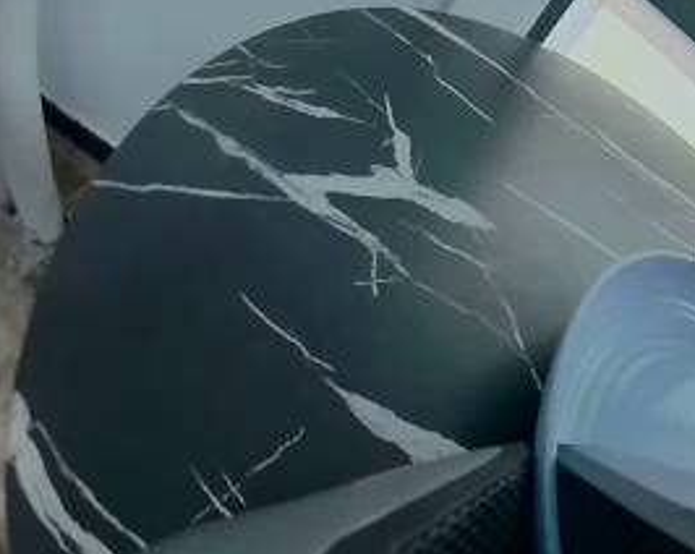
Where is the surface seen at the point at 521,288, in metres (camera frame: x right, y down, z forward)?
(0.069, 0.005, 0.150)

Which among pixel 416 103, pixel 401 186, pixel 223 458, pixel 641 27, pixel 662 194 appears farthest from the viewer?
pixel 641 27

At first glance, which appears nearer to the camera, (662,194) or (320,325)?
(320,325)

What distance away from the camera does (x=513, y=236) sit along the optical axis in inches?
6.59

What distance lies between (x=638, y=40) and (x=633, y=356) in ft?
2.470

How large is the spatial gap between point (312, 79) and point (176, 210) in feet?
0.334

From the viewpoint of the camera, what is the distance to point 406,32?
26.4 centimetres

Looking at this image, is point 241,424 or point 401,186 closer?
point 241,424

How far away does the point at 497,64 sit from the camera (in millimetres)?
291

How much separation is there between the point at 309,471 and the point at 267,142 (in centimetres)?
11.7

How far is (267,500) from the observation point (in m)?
0.093

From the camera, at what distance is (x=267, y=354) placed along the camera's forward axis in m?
0.113

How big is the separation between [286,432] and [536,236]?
0.454 ft

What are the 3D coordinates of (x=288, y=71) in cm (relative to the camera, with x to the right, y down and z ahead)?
(-3.4, -9.7, 19.0)

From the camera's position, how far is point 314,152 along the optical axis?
0.163 metres

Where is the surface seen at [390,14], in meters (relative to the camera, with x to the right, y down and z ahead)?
(0.018, -0.199, 0.275)

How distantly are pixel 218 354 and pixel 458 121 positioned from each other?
0.176 meters

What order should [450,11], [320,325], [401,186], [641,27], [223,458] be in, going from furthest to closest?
1. [641,27]
2. [450,11]
3. [401,186]
4. [320,325]
5. [223,458]

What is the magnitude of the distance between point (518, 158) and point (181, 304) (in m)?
0.187

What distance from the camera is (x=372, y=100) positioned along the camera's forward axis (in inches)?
7.75

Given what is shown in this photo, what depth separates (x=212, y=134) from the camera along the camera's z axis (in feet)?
0.503

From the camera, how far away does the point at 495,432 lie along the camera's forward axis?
11.3 centimetres

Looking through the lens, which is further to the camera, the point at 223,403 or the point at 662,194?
the point at 662,194
